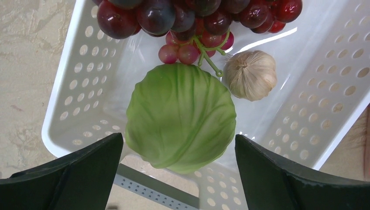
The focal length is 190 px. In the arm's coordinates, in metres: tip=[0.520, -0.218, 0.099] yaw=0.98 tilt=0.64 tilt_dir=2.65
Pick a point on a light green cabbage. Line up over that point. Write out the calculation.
Light green cabbage: pixel (181, 120)
Going straight down, the gripper lands at: (178, 137)
Offset right in the image: about 0.004 m
Offset up in the image: about 0.016 m
Image right, in the arm's axes = (cos(yaw), sin(yaw)) = (cos(0.98), sin(0.98)) = (0.557, 0.830)
Image up, in the arm's axes = (-sin(yaw), cos(yaw)) = (-0.830, 0.557)
Move = offset right * image right + offset up * image up = 0.004 * (0.557, 0.830) + 0.016 * (-0.830, 0.557) = (-0.011, 0.012) m
New position = tip + move = (0.520, -0.218) + (-0.011, 0.012) = (0.509, -0.206) m
Distance to move = sqrt((-0.011)^2 + 0.012^2) = 0.016 m
Lined up before the move (within 0.02 m)? 0.016 < 0.02, so yes
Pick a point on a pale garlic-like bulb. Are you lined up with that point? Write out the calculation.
Pale garlic-like bulb: pixel (251, 74)
Going straight down, the gripper lands at: (178, 137)
Offset right in the image: about 0.062 m
Offset up in the image: about 0.048 m
Image right, in the arm's axes = (cos(yaw), sin(yaw)) = (cos(0.98), sin(0.98)) = (0.557, 0.830)
Image up, in the arm's axes = (-sin(yaw), cos(yaw)) = (-0.830, 0.557)
Move = offset right * image right + offset up * image up = 0.062 * (0.557, 0.830) + 0.048 * (-0.830, 0.557) = (-0.005, 0.078) m
New position = tip + move = (0.520, -0.218) + (-0.005, 0.078) = (0.515, -0.140) m
Distance to move = sqrt((-0.005)^2 + 0.078^2) = 0.078 m
Lined up (within 0.02 m)? 0.078 >= 0.02, so no
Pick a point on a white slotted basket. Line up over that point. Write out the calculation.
White slotted basket: pixel (78, 87)
Going straight down, the gripper lands at: (178, 137)
Offset right in the image: about -0.088 m
Offset up in the image: about 0.036 m
Image right, in the arm's axes = (cos(yaw), sin(yaw)) = (cos(0.98), sin(0.98)) = (0.557, 0.830)
Image up, in the arm's axes = (-sin(yaw), cos(yaw)) = (-0.830, 0.557)
Move = offset right * image right + offset up * image up = -0.088 * (0.557, 0.830) + 0.036 * (-0.830, 0.557) = (-0.079, -0.053) m
New position = tip + move = (0.520, -0.218) + (-0.079, -0.053) = (0.441, -0.271) m
Distance to move = sqrt((-0.079)^2 + (-0.053)^2) = 0.095 m
Lined up before the move (within 0.02 m)? 0.095 >= 0.02, so no
